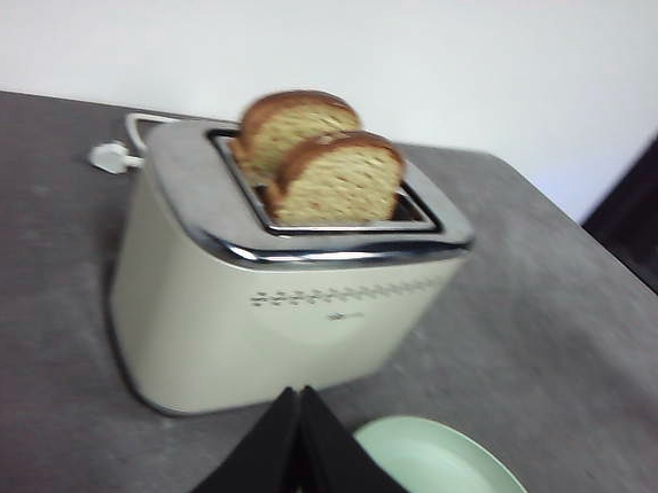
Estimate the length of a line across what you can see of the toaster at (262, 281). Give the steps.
Actual size ≈ 24.6 cm
Opposite edges: (121, 251), (420, 315)
Apparent size = sqrt((420 - 121)^2 + (315 - 251)^2) = 306 px
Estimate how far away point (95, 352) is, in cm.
42.3
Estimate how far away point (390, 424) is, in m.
0.45
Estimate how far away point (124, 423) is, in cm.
38.9
